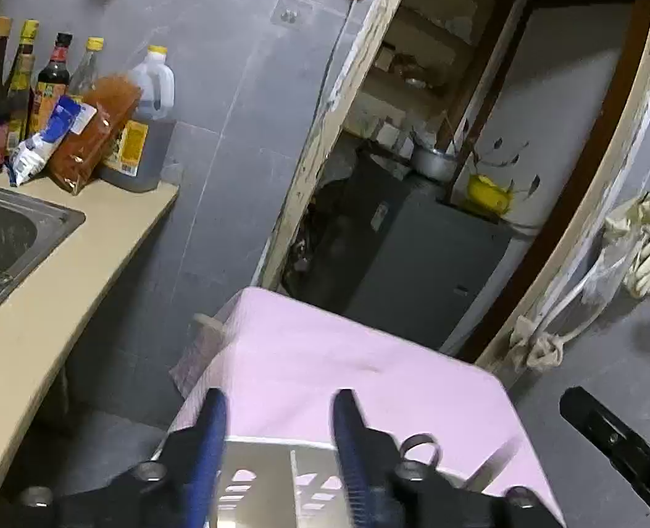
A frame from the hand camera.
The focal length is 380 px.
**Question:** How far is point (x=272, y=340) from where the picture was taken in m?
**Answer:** 0.412 m

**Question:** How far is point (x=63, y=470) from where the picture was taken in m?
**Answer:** 0.704 m

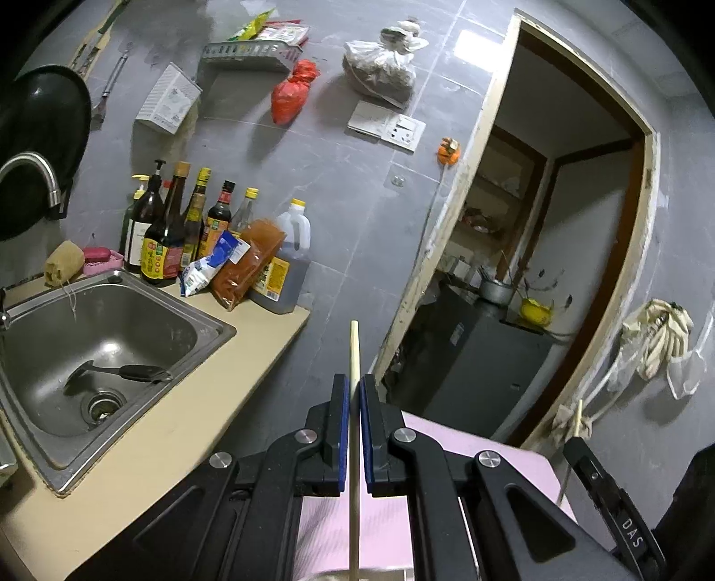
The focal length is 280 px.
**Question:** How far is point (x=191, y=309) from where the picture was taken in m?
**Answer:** 0.466 m

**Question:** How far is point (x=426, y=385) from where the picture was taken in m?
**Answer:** 1.258 m

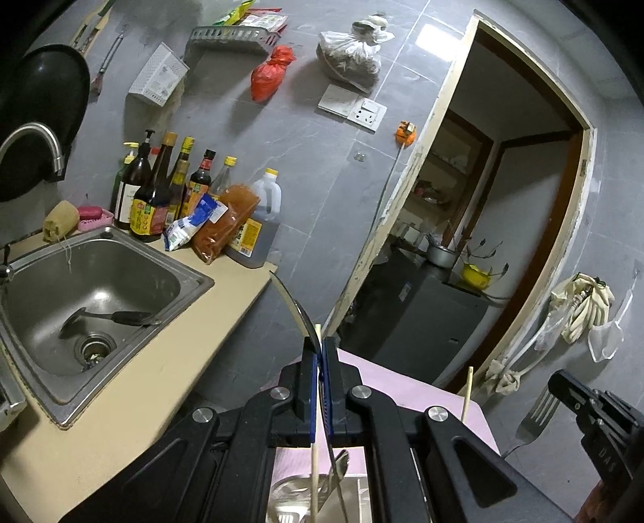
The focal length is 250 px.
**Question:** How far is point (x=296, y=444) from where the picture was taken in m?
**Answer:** 0.066 m

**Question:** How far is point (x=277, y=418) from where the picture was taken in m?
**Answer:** 0.072 m

